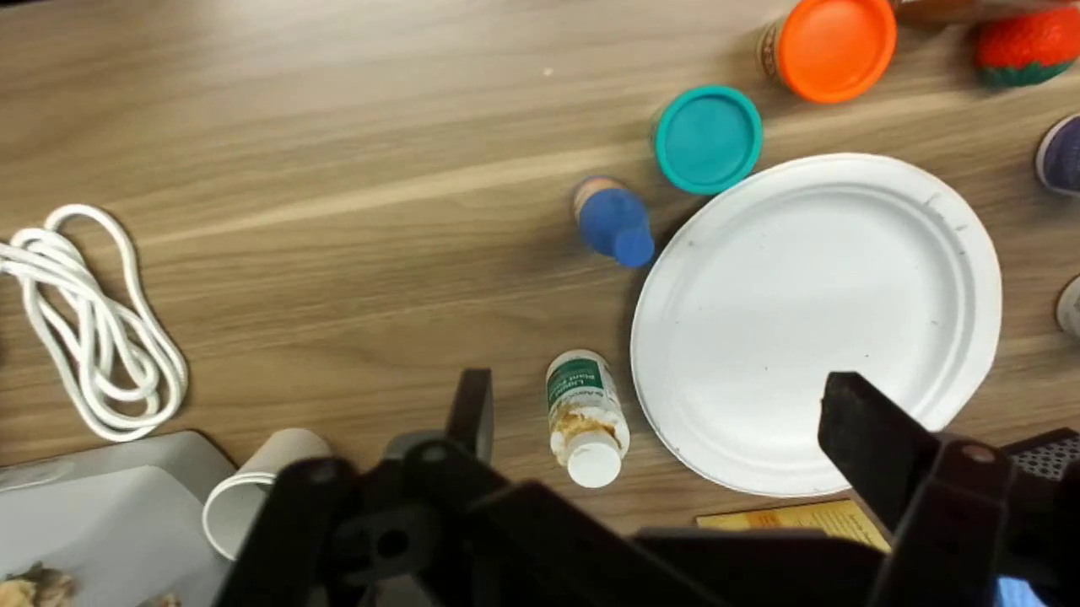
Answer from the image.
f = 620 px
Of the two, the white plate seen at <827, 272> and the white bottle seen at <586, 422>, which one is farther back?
white plate
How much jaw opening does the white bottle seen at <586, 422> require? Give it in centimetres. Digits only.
3.8
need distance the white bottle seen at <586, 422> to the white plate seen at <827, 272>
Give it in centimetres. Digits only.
17.8
